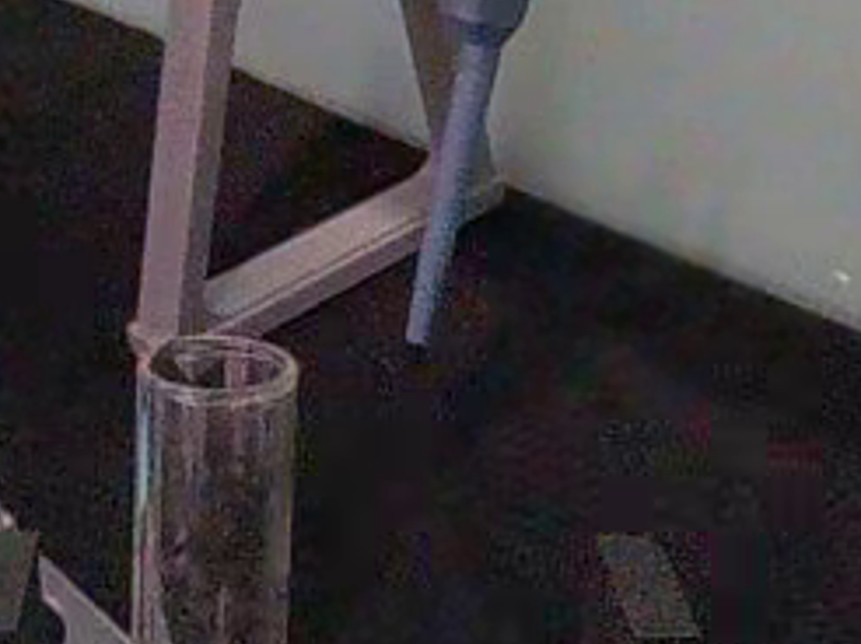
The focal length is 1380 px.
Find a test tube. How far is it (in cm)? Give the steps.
Location: (211, 544)
Opposite edges: (133, 605), (283, 609)
Size in pixels = √((283 - 133)² + (609 - 605)²) = 150 px
Actual size ≈ 1.7 cm
Depth = focal length · actual size / size in pixels = 1380 · 1.7 / 150 = 15.6 cm
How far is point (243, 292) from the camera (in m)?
0.482
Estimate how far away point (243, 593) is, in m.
0.154
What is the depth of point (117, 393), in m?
0.454
